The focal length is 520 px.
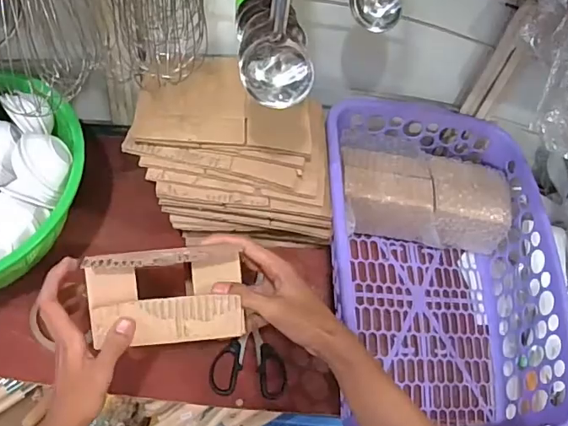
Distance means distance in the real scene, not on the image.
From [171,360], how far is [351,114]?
1.348 feet

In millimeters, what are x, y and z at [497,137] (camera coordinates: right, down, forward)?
(333, -120, 746)

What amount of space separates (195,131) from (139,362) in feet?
0.94

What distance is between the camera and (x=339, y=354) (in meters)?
0.45

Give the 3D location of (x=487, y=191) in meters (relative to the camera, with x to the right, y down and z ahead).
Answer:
(0.298, -0.038, 0.713)

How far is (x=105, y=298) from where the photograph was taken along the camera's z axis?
408 mm

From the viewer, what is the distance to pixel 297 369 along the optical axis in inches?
24.89

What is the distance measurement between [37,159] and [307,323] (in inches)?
13.63

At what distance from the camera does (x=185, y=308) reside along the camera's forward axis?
0.43m

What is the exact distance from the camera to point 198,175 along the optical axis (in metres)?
0.59

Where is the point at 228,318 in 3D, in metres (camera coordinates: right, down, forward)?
(-0.047, 0.090, 0.437)

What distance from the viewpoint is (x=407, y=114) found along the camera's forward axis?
30.12 inches

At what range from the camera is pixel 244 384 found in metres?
0.60

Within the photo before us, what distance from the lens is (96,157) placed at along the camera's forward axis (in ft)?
2.45

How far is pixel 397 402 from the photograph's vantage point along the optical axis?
0.42m
